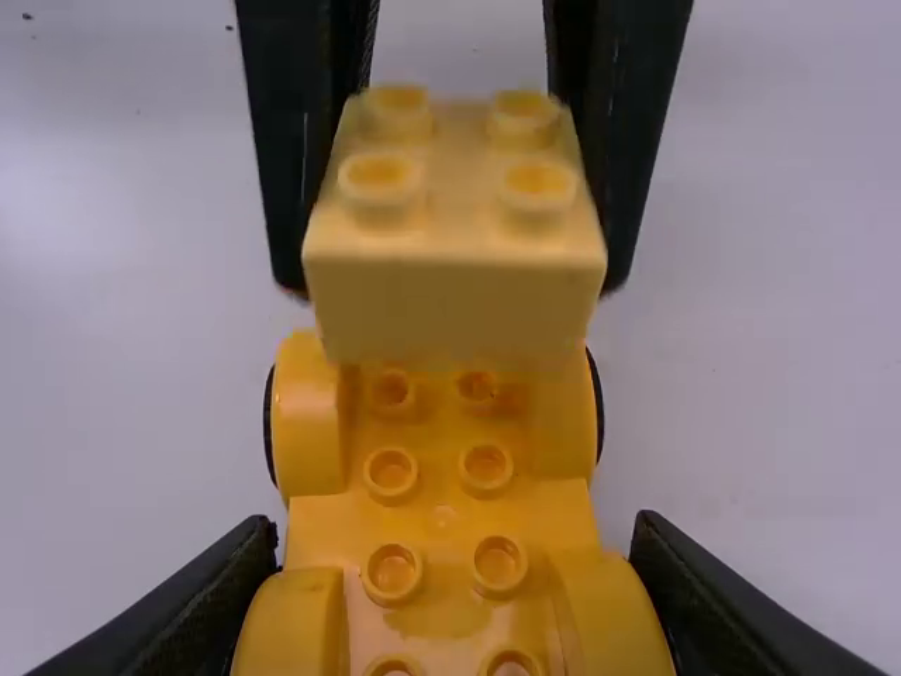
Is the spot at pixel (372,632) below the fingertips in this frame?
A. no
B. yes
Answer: B. yes
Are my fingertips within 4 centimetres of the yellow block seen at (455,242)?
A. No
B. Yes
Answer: A. No
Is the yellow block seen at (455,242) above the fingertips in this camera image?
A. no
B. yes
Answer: B. yes
